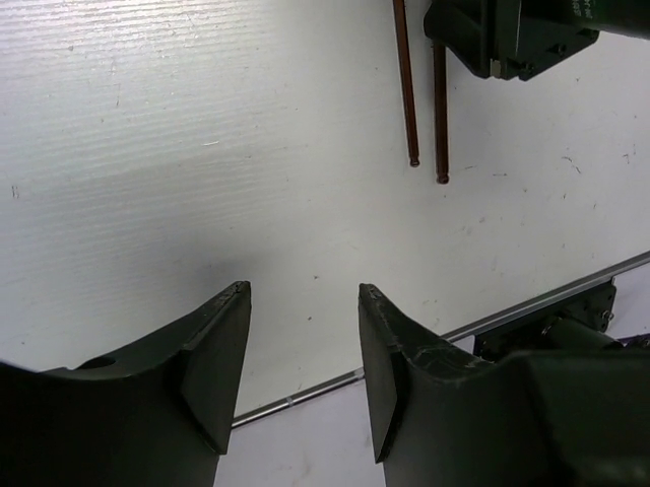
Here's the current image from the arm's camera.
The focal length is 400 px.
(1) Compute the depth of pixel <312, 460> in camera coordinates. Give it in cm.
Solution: I'd estimate 36.2 centimeters.
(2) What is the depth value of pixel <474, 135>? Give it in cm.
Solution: Pixel <474, 135> sits about 30.8 centimeters away.
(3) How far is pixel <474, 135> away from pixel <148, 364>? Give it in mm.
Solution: It comes to 300 millimeters.
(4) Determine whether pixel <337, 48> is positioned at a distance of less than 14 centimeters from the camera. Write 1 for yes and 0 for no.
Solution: 0
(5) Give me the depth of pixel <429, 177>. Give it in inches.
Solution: Approximately 12.0 inches.
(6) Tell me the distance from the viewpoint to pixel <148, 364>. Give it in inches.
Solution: Its depth is about 2.9 inches.
